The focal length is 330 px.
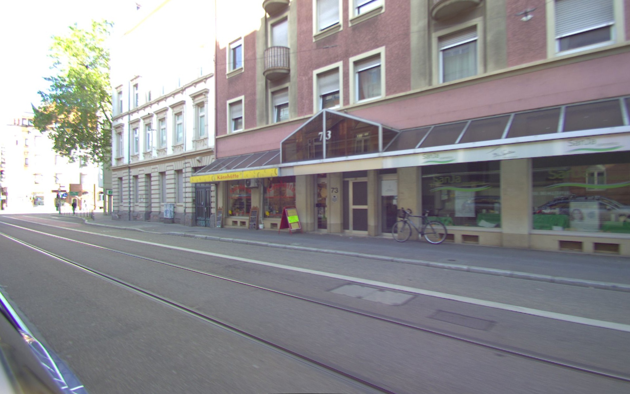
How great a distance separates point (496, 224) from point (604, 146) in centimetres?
348

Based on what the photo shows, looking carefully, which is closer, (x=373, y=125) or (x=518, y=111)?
(x=518, y=111)

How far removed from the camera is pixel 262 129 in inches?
623

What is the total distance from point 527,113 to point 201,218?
16970 mm

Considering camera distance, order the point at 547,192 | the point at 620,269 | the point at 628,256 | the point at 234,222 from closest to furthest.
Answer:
the point at 620,269 → the point at 628,256 → the point at 547,192 → the point at 234,222

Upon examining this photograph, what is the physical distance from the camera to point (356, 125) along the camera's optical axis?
1237 centimetres

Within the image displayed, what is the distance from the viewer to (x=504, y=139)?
7823 millimetres

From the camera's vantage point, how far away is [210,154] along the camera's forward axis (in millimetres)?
18642

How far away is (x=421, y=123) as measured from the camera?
1068 cm

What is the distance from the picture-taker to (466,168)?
14.7m

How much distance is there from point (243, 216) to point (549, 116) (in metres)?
13.4

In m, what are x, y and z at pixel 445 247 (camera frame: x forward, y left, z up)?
(9.47, -3.91, -1.43)

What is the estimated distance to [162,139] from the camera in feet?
76.6

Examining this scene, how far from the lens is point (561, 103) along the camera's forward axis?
8302 millimetres

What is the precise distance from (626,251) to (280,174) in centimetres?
1026

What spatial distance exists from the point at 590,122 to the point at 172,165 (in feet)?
69.2

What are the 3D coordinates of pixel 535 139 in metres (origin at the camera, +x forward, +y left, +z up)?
(7.46, -5.15, 1.24)

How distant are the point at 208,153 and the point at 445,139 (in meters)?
13.2

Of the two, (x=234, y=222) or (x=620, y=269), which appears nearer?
(x=620, y=269)

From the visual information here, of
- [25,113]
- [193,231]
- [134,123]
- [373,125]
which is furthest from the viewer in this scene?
[25,113]

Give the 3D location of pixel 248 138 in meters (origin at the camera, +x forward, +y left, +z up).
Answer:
(16.58, 3.14, 2.82)

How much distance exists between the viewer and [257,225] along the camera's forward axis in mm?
16046

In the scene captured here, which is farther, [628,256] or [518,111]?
[518,111]
